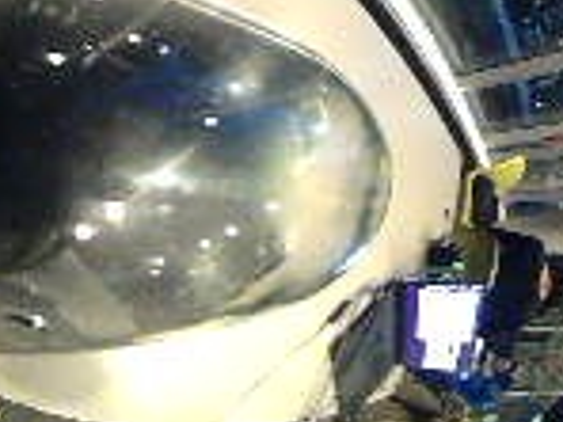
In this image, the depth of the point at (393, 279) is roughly 776 mm.
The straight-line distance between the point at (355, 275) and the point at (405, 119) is 442 mm.
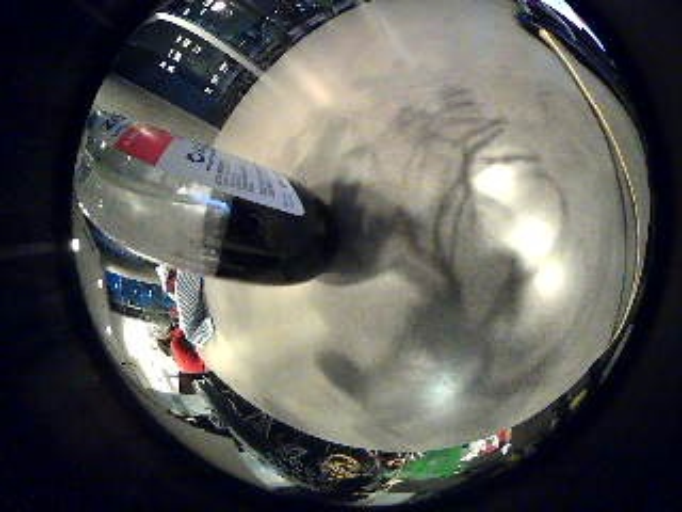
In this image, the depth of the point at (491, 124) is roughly 69 mm.
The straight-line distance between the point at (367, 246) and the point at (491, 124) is 102 mm.
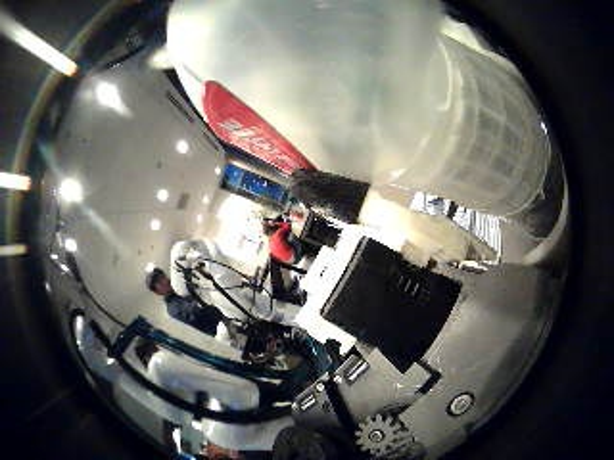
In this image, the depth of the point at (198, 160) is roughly 3765 mm.
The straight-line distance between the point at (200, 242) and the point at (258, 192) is 6212 mm.
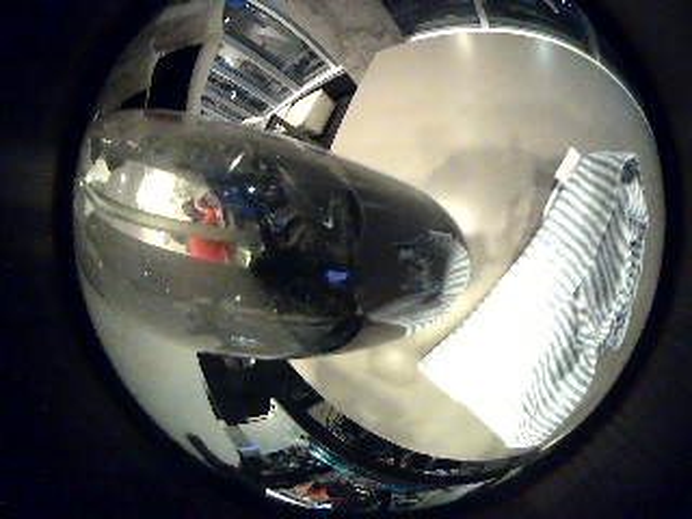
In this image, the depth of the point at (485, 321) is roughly 131 mm.
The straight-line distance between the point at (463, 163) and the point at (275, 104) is 3873 mm.
